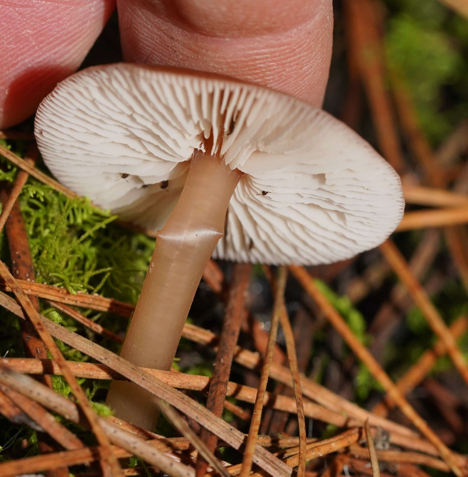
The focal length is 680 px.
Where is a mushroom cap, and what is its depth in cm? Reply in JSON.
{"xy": [250, 132], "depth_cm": 5.1}
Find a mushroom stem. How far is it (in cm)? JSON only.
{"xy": [173, 280], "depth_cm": 5.6}
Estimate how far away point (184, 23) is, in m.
0.053
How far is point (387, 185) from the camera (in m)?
0.053
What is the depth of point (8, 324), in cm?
5.8
